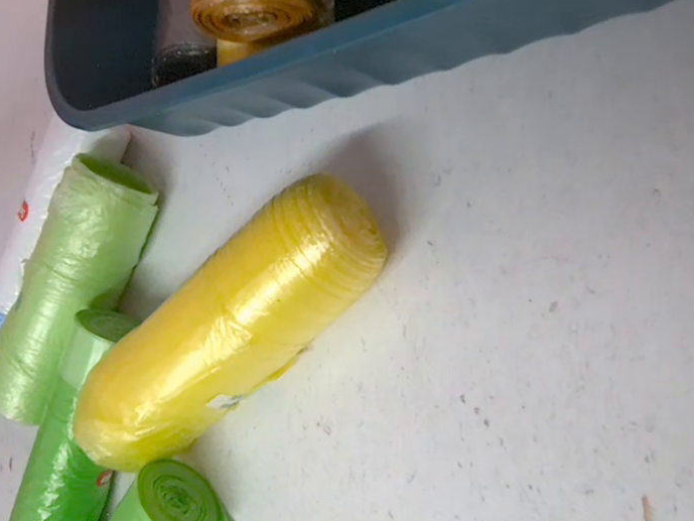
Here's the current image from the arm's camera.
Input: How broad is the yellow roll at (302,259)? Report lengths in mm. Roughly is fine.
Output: 50 millimeters wide.
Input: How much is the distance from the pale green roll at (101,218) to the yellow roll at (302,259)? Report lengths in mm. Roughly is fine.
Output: That's roughly 143 millimeters.
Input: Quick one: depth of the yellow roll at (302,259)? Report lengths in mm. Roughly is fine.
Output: Roughly 248 millimeters.
